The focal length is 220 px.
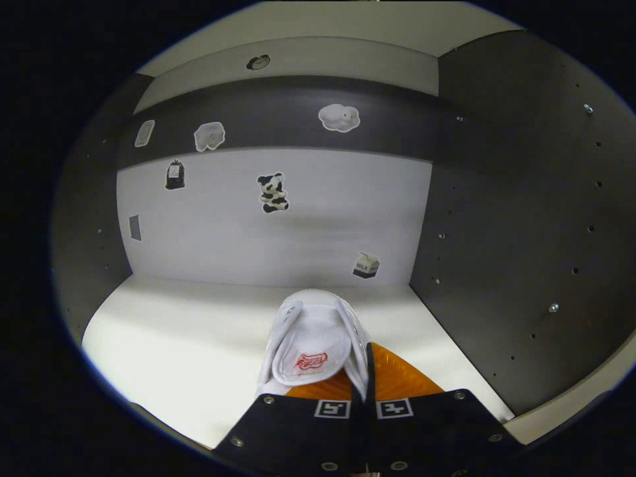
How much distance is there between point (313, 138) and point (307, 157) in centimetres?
2.6

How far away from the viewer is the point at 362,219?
263 mm

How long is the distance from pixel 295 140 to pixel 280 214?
102 millimetres

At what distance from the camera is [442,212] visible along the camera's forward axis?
0.719ft

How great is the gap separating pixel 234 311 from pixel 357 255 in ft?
0.612

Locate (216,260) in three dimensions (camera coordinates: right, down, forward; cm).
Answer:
(-14.8, 3.3, 27.8)

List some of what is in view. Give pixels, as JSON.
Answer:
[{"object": "shelf", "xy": [187, 337]}]

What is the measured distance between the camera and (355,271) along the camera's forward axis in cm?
29.3

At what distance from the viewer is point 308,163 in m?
0.234

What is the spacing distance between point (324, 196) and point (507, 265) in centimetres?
21.1

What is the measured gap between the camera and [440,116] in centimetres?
20.1

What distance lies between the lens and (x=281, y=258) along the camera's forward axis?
11.06 inches

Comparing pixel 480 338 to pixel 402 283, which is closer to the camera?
pixel 480 338

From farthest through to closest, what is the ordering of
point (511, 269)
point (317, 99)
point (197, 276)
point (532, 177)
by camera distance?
1. point (197, 276)
2. point (317, 99)
3. point (511, 269)
4. point (532, 177)

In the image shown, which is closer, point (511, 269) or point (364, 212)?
point (511, 269)

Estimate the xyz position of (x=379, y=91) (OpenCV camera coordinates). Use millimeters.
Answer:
(63, -210, 196)

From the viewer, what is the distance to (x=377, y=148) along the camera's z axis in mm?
227

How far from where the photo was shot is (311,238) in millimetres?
271
